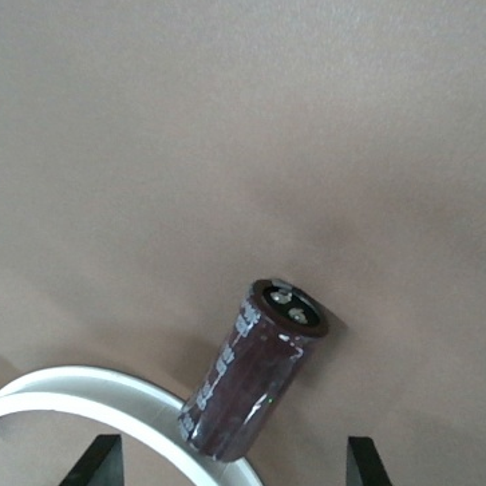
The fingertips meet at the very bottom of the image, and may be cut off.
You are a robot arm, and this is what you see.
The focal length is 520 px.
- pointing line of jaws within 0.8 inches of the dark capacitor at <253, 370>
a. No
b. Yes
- a
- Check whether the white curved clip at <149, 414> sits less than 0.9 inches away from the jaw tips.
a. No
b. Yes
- a
